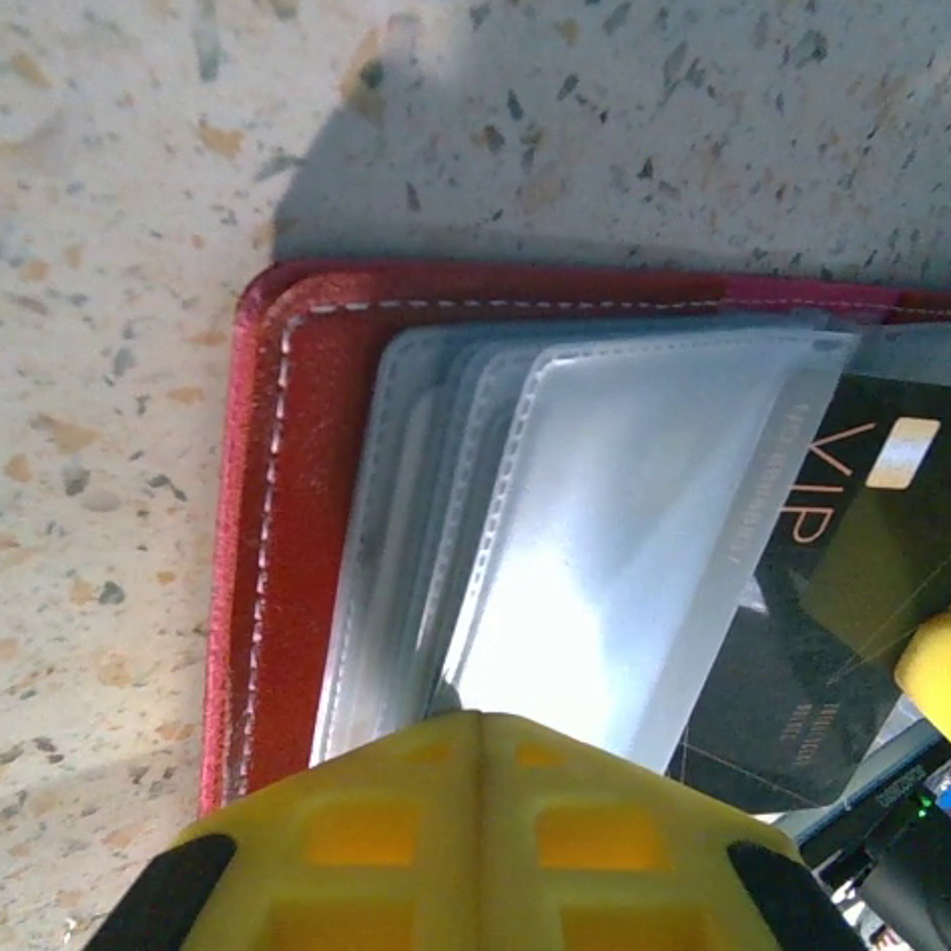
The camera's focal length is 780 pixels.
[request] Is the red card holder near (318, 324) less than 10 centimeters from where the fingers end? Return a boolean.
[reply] true
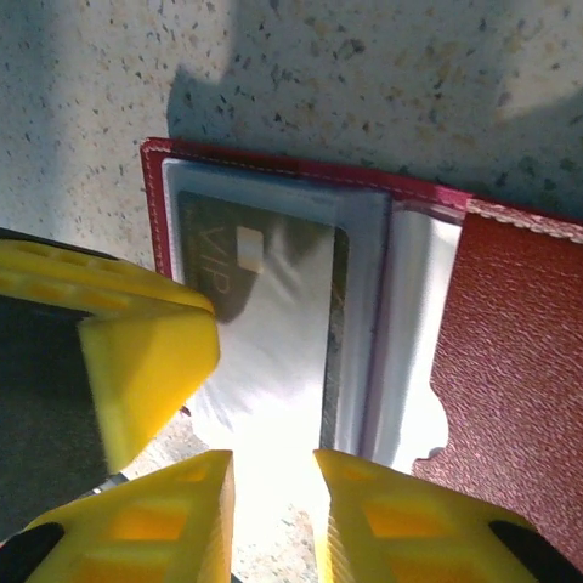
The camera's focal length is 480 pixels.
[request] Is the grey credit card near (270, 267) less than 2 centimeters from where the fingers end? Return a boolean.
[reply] false
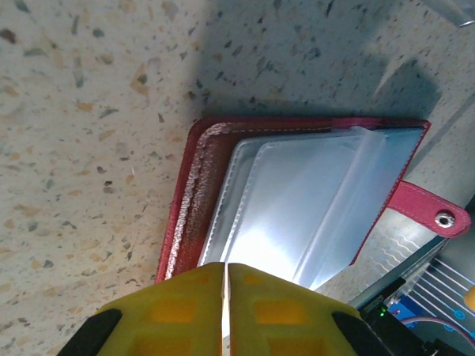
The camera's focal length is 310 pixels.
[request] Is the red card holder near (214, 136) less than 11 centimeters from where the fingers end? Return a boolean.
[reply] true
